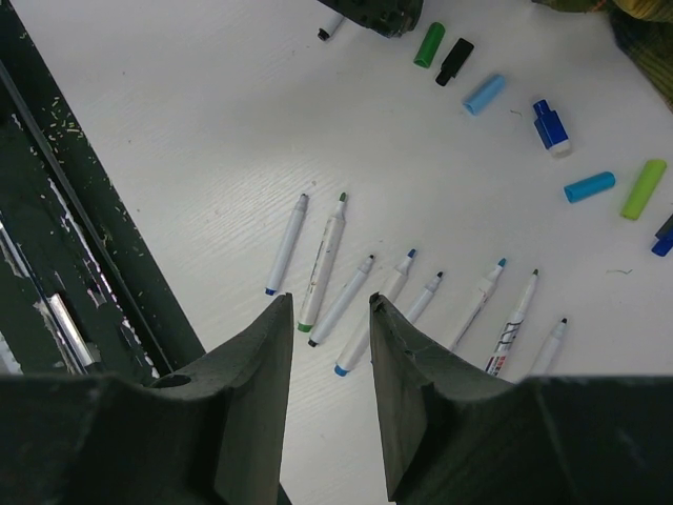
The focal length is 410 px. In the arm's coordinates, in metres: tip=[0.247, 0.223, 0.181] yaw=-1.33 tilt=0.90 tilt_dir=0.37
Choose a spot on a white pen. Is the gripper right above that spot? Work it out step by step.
White pen: pixel (334, 225)
Where the gripper would land: (366, 276)
Error right in the picture ≈ -0.024 m
Error up in the picture ≈ 0.039 m
Picture right, in the arm's axes = (cos(yaw), sin(yaw)) = (cos(-1.33), sin(-1.33)) = (0.238, -0.971)
Picture up, in the arm's axes = (-sin(yaw), cos(yaw)) = (0.971, 0.238)
Move = error right × picture right + error up × picture up = -0.024 × (0.238, -0.971) + 0.039 × (0.971, 0.238) = (0.032, 0.033) m
Target = tip + move = (0.247, 0.223) + (0.032, 0.033) = (0.279, 0.256) m
Distance to move = √(0.032² + 0.033²) = 0.046 m
Lined up (within 0.02 m)? 0.046 ≥ 0.02, so no
